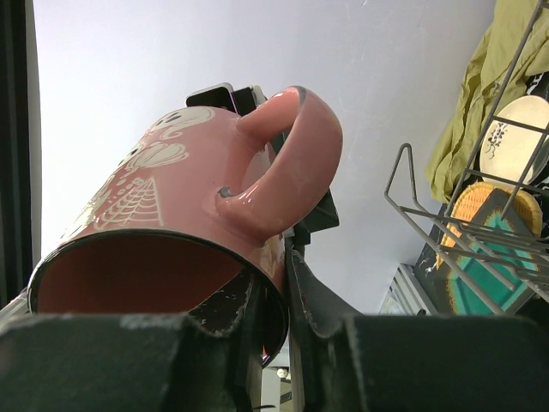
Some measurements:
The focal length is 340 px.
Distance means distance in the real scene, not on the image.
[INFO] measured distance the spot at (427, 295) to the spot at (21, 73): 244.6 cm
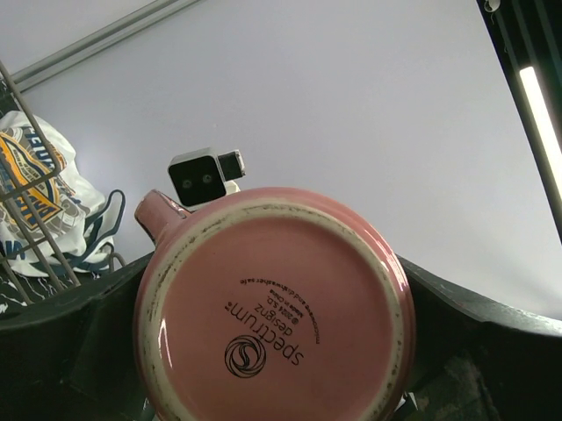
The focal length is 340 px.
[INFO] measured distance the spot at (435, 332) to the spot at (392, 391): 2.1 cm
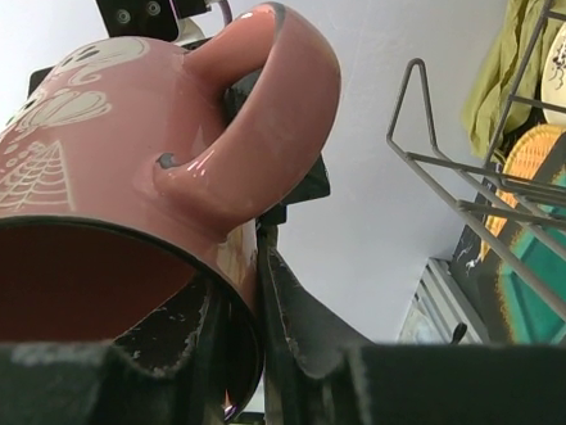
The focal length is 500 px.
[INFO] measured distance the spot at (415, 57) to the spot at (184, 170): 70.6 cm
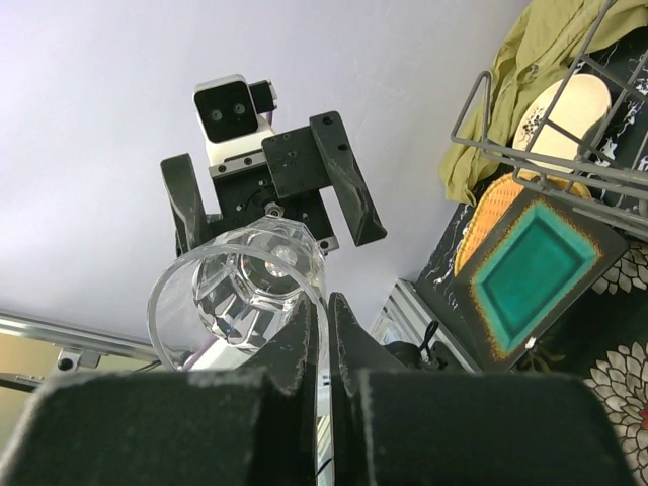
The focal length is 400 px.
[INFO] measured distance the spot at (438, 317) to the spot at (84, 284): 64.8 cm
